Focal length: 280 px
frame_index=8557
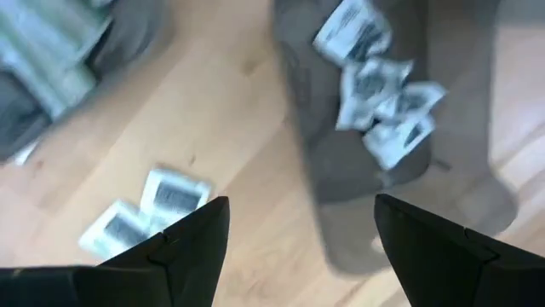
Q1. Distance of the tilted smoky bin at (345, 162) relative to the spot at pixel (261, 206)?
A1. ~8.6 centimeters

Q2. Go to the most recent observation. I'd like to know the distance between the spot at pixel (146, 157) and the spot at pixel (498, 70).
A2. ~30.7 centimeters

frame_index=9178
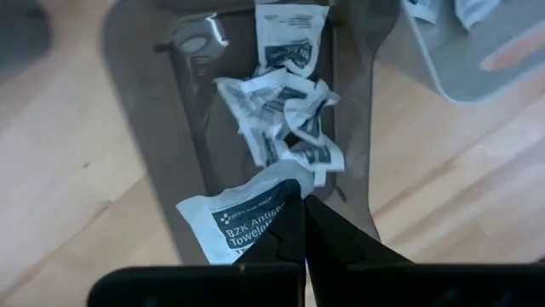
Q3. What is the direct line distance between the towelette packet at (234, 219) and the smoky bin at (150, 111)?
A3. ~13.7 centimeters

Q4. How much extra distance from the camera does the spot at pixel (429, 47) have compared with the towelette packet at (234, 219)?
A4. ~9.6 centimeters

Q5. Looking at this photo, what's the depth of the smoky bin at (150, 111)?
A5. ~21.2 centimeters

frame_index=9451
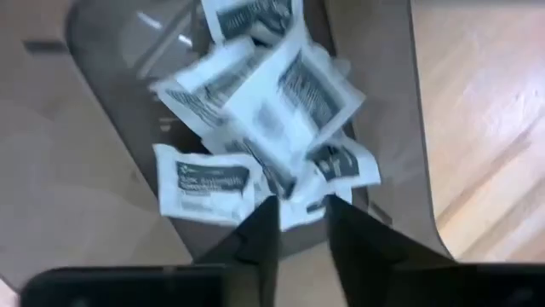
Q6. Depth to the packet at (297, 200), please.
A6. ~14.9 centimeters

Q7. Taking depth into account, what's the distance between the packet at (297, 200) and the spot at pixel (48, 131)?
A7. ~13.0 centimeters

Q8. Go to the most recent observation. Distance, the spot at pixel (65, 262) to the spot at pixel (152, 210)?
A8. ~6.2 centimeters

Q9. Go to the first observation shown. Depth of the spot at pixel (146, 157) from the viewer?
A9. ~22.5 centimeters

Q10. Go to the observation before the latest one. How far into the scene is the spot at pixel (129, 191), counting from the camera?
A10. ~24.0 centimeters

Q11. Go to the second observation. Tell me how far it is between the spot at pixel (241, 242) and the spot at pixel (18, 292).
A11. ~30.3 centimeters

